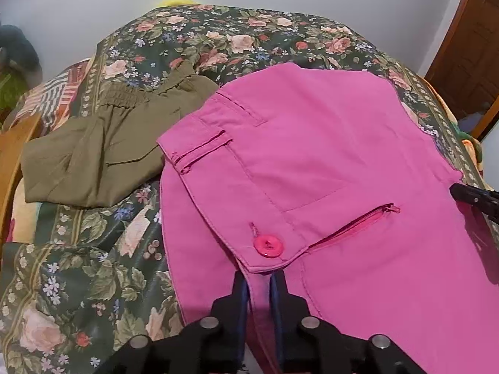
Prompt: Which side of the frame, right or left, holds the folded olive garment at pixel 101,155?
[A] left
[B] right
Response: [A]

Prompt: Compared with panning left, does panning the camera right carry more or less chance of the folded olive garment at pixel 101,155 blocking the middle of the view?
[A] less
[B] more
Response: [A]

